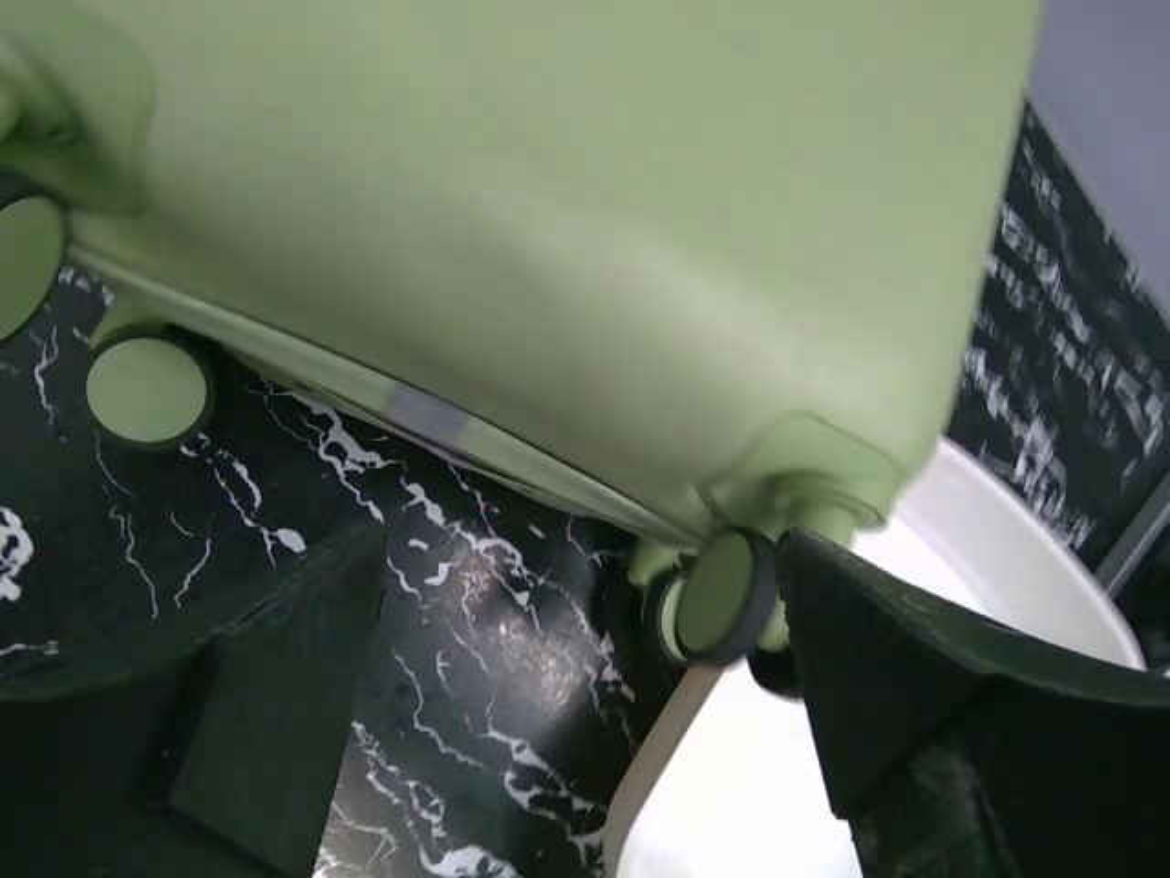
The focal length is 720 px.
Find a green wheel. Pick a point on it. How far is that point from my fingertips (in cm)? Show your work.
Where the fingertips would meet: at (578, 538), depth ≈ 14.9 cm
Green wheel: at (148, 383), depth ≈ 32.2 cm
Forward = object depth - fingertip depth = 32.2 - 14.9 = 17.3 cm
Right of the fingertips ≈ -19.8 cm
Down from the fingertips ≈ -4.8 cm
Distance = √(forward² + right² + down²) = √(17.3² + (-19.8)² + (-4.8)²) = 26.7 cm
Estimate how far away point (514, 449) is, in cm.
28.7
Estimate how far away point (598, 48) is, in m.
0.220
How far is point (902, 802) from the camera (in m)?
0.091
